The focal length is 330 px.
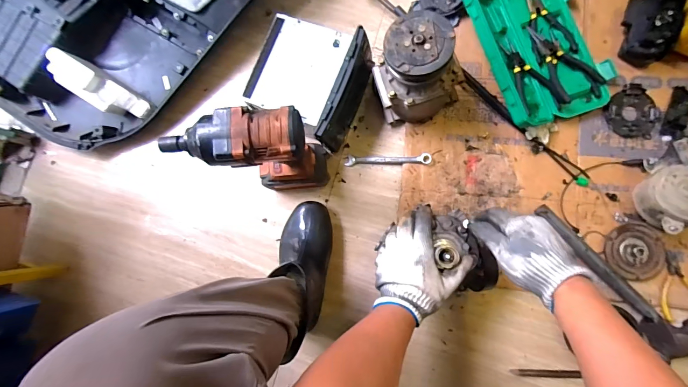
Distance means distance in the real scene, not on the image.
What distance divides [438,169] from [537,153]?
187 mm

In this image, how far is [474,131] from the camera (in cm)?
66.1

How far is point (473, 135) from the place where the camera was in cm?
66.0

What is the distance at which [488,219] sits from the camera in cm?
43.7

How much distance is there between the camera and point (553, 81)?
2.032ft

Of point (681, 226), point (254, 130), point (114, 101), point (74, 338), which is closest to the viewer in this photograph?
point (74, 338)

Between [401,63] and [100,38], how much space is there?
0.707 metres

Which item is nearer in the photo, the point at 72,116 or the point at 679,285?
the point at 679,285

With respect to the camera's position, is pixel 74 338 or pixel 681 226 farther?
pixel 681 226

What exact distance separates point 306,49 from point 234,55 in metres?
0.237

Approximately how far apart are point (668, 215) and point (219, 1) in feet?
3.036

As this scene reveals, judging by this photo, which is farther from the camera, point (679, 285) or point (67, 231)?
point (67, 231)

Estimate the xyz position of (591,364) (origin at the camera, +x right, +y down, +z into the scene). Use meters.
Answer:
(0.237, 0.163, 0.317)

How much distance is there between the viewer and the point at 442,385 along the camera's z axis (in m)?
0.620

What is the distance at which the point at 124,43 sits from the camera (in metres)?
0.773

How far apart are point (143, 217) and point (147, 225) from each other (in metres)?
0.019

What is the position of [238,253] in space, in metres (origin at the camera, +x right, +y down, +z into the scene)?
(-0.219, 0.124, 0.689)

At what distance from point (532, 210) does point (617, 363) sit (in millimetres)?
371

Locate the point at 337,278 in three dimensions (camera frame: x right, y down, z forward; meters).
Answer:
(-0.012, 0.166, 0.649)

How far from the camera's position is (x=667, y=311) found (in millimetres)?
592

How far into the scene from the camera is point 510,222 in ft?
1.352

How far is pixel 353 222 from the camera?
671mm

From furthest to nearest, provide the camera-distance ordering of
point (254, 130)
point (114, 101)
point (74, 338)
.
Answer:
point (114, 101) > point (254, 130) > point (74, 338)
